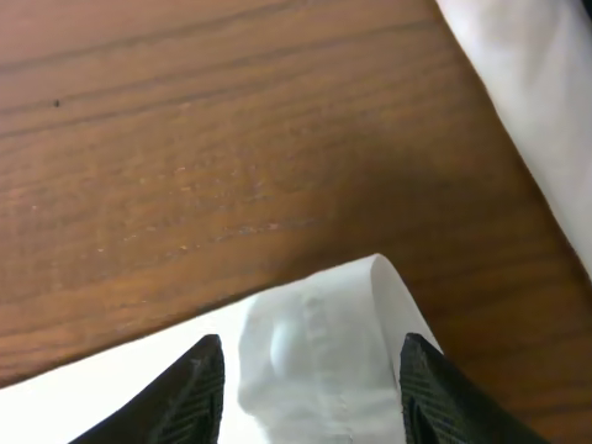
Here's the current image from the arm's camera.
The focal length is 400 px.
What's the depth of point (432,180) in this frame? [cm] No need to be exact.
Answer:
About 11 centimetres.
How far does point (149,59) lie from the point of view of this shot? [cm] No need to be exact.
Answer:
About 15 centimetres.
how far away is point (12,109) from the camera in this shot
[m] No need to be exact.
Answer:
About 0.16 metres.
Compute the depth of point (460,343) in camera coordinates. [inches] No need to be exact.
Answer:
About 4 inches.
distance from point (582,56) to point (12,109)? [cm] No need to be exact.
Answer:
About 20 centimetres.
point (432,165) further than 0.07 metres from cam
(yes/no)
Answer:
Yes.
